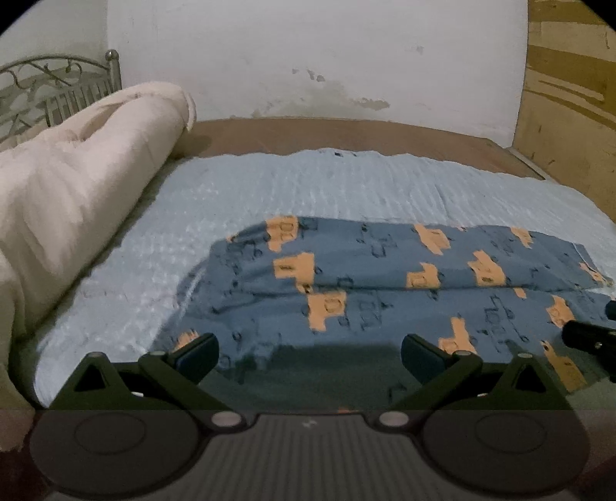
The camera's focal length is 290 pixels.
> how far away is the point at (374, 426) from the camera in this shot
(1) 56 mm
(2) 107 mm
1
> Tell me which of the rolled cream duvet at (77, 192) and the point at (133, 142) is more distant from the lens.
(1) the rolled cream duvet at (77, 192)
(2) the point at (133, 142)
2
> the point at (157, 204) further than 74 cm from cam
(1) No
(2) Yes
1
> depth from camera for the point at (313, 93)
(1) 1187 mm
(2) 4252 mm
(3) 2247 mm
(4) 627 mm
1
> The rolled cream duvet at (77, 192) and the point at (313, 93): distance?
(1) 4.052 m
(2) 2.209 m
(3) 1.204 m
3
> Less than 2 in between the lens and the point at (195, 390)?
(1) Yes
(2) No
2
